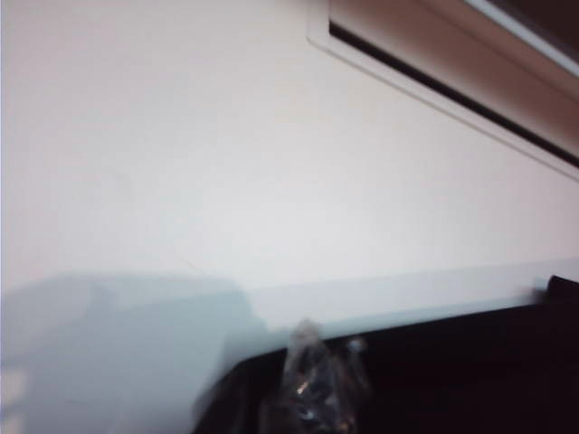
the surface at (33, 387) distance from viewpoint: 0.125 meters
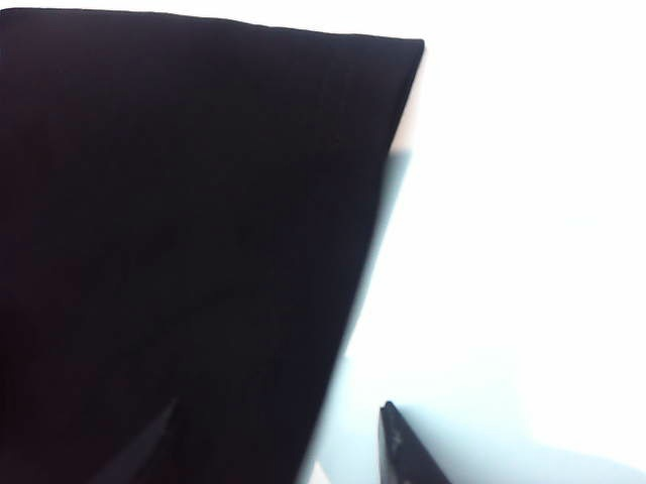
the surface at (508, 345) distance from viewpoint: 0.102 meters
